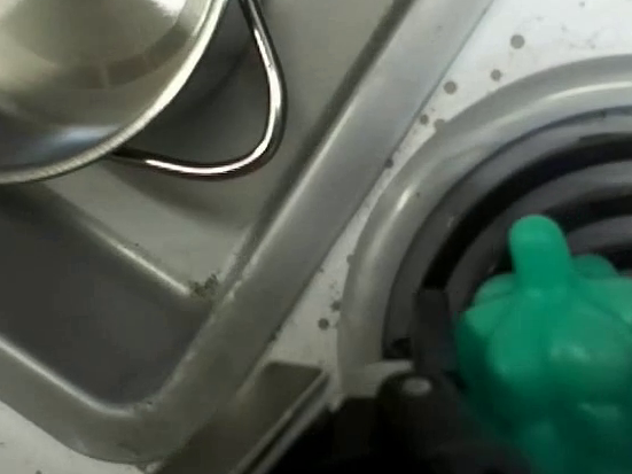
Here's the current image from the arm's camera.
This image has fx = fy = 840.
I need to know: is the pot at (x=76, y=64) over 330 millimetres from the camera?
No
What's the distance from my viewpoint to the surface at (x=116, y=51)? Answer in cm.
25.8
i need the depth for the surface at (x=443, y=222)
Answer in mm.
179
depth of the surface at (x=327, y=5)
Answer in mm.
249
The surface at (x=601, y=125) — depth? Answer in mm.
173
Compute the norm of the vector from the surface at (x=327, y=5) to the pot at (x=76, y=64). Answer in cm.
7.6
